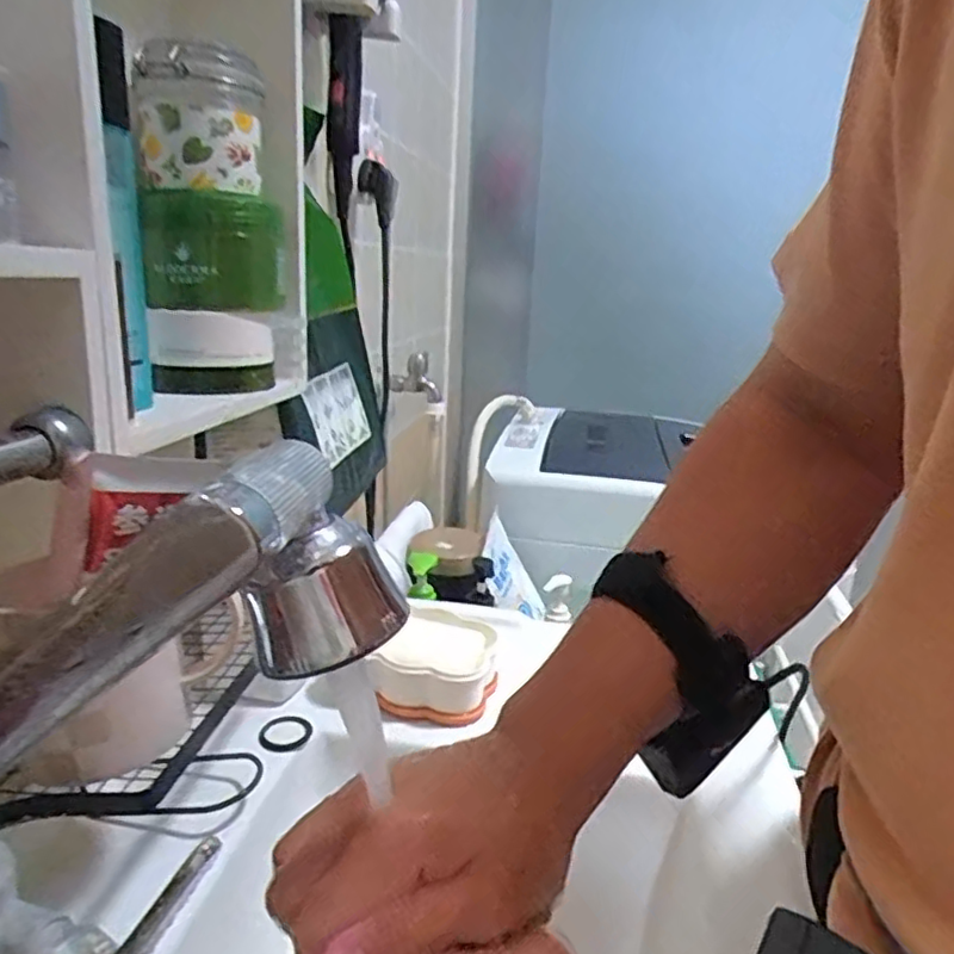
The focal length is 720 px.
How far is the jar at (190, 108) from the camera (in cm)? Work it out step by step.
Edge pixels: (198, 40), (198, 191)
Physical size ≈ 9.4 cm
Size in pixels = 191 - 40 = 151 px
Distance = focal length × physical size / size in pixels = 720 × 9.4 / 151 = 44.8 cm
